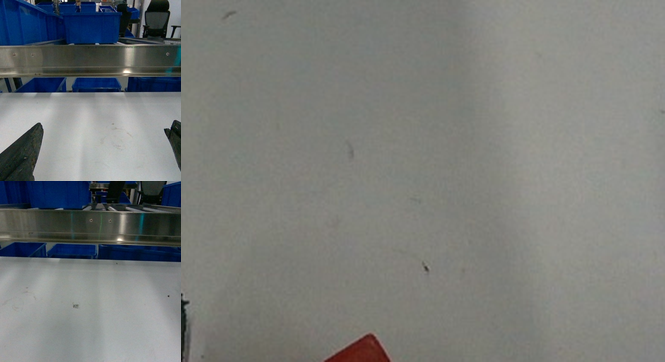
(1) How far does the camera sit from the spot at (239, 178)? I need it in centimetres. Roughly is fine. Return JSON.
Solution: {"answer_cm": 12}
(2) Find the depth of the spot at (292, 84). I need it in centimetres. Roughly is fine. Return JSON.
Solution: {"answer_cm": 13}
(3) How far does the spot at (423, 226) lie from the point of view of this shot? I need it in centimetres. Roughly is fine. Return JSON.
Solution: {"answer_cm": 12}
(4) i need the depth for the spot at (441, 311)
I need it in centimetres. Roughly is fine. Return JSON.
Solution: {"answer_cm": 11}
(5) Check if the spot at (339, 253) is closer to camera than the spot at (546, 28). Return JSON.
Solution: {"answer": true}
(6) How far from the camera would you say the spot at (269, 197) is? I need it in centimetres. Roughly is fine. Return JSON.
Solution: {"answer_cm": 12}
